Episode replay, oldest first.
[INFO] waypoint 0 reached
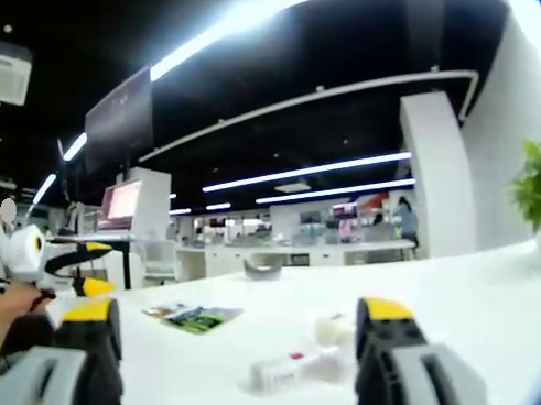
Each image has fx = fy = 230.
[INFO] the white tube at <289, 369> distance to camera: 0.2 m
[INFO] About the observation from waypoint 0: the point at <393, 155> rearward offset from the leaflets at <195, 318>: 4.0 m
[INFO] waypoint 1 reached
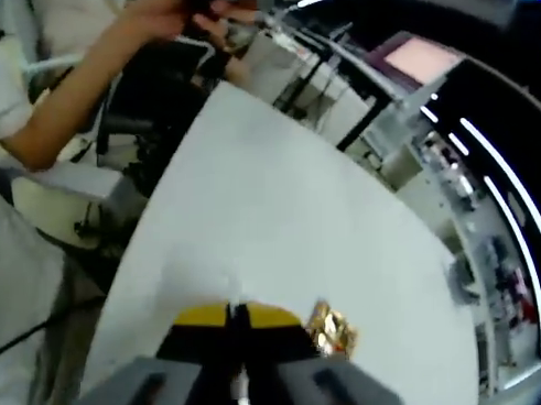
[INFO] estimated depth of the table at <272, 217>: 0.2 m
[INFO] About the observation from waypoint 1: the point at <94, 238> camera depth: 0.7 m
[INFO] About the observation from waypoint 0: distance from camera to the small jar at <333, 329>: 0.3 m
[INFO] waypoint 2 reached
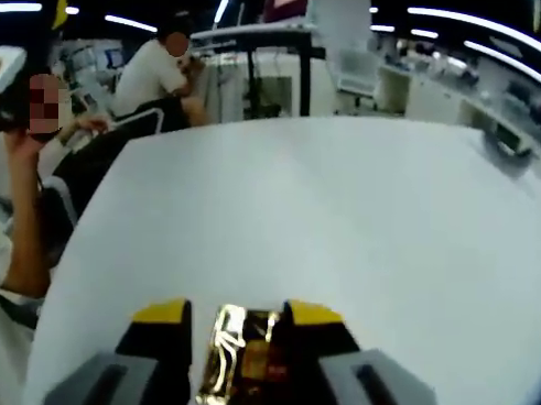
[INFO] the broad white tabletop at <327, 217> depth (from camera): 0.2 m
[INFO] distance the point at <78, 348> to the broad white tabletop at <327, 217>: 0.2 m
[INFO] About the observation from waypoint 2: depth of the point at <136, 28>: 3.6 m
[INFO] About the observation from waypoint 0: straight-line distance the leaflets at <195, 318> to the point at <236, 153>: 4.5 m
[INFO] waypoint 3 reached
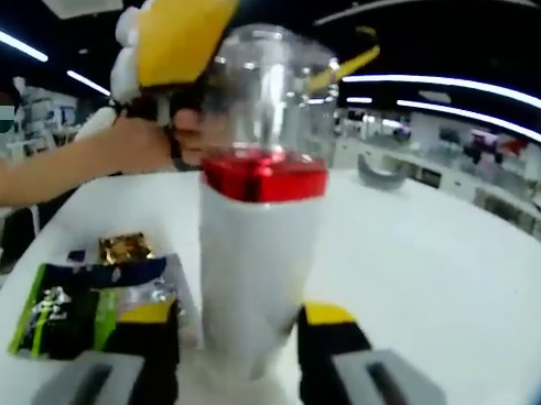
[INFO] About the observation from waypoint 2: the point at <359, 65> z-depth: 2.2 m
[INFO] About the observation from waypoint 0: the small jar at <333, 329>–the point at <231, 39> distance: 2.6 m
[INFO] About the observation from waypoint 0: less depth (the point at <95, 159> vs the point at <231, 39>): The point at <95, 159>
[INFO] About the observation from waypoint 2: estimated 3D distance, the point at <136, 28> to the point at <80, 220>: 6.1 m
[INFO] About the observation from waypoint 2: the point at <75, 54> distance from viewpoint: 2.8 m
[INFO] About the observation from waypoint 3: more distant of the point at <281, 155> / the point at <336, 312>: The point at <336, 312>
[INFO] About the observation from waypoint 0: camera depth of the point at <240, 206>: 5.3 m
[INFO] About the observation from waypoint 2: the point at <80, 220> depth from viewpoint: 0.2 m
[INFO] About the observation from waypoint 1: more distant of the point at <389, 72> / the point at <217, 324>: The point at <389, 72>
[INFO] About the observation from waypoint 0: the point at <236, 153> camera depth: 4.7 m
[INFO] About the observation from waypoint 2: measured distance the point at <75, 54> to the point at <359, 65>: 5.4 m
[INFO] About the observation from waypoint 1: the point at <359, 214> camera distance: 0.3 m
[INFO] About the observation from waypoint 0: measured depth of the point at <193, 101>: 3.0 m
